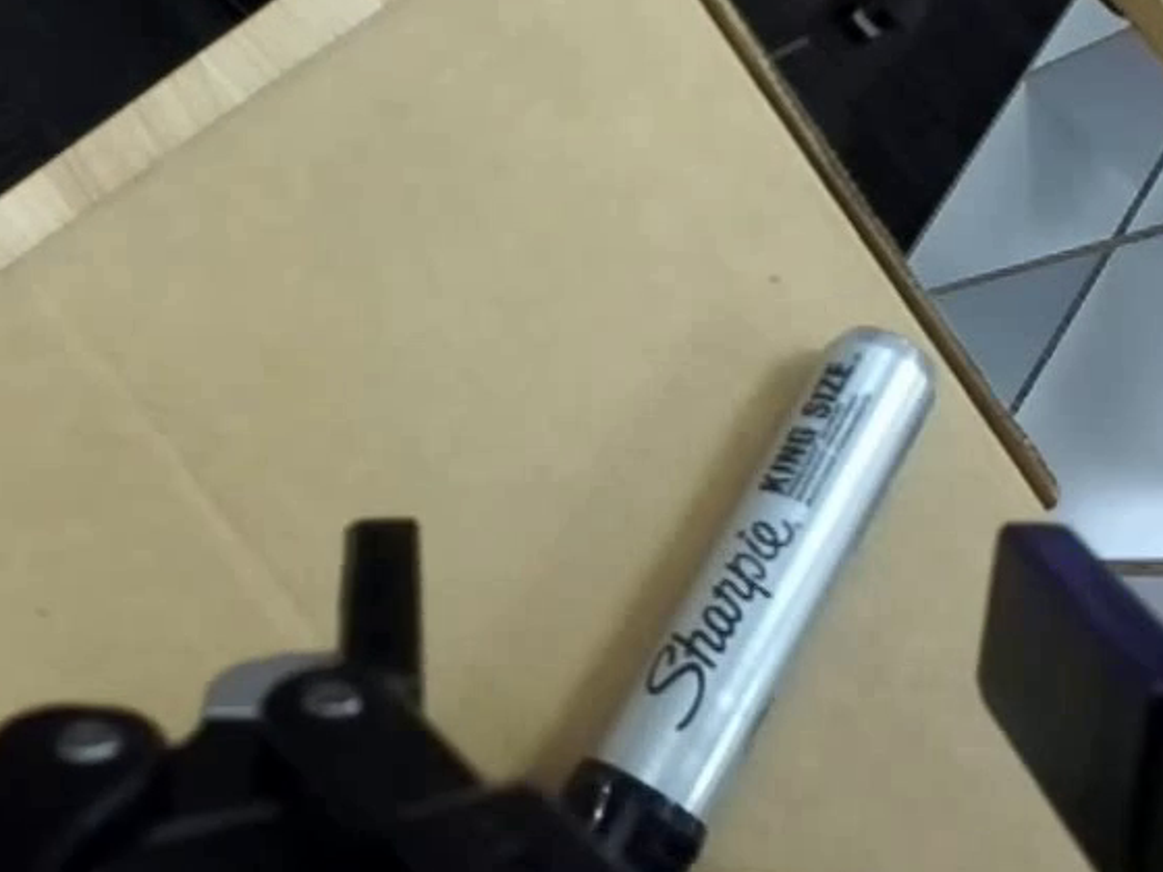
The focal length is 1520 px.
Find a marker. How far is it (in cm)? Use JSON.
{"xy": [642, 794], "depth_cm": 23.8}
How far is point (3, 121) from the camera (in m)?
1.142
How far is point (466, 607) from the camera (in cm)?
24.8
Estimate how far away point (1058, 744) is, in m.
0.147
